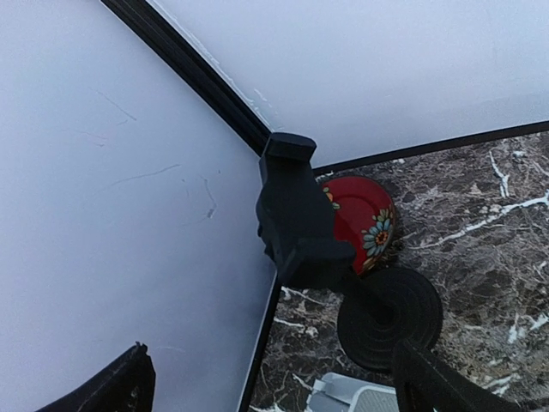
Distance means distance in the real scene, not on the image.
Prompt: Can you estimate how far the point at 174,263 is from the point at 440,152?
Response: 0.363 m.

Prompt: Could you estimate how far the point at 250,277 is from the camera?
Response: 0.414 m.

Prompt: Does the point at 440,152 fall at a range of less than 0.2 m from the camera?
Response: No.

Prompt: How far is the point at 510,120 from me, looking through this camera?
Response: 0.286 m.

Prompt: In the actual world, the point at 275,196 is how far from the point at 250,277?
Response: 0.299 m.

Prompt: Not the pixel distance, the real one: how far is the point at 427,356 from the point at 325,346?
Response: 0.250 m.

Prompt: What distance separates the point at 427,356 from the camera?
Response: 0.073 m.

